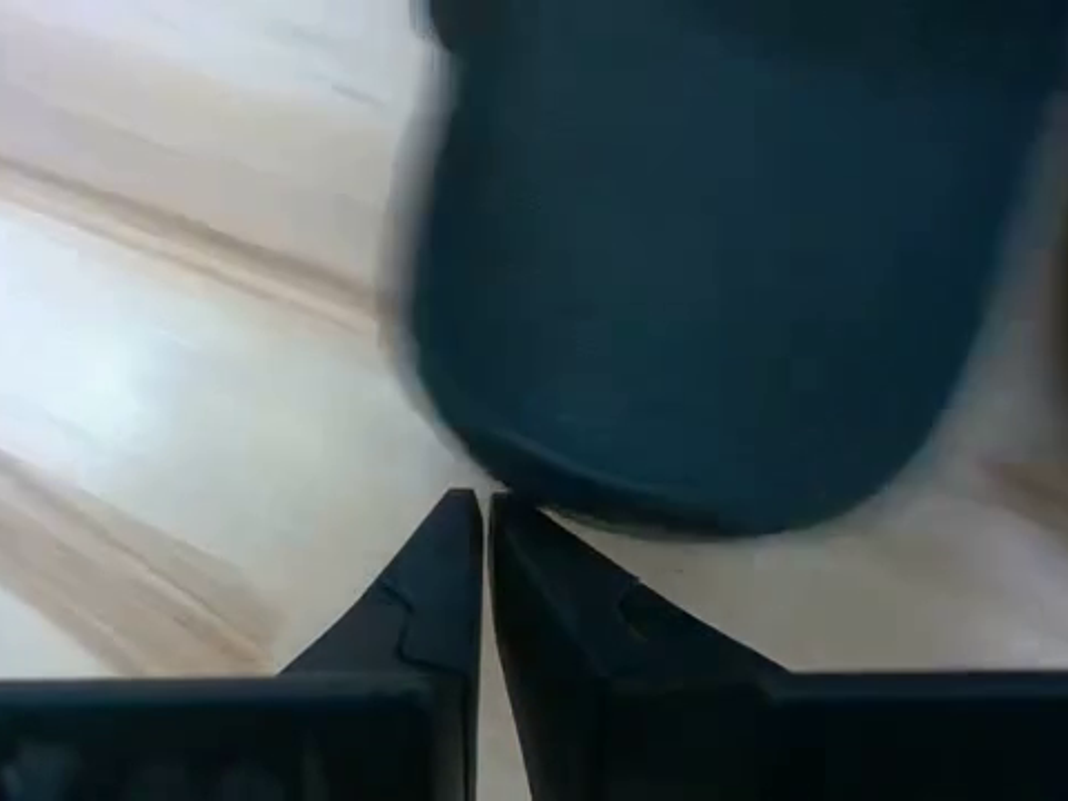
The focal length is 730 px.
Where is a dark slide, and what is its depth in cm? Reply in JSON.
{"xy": [728, 185], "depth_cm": 11.1}
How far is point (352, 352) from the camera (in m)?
0.14
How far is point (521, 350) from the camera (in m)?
0.12
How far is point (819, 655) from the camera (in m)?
0.12
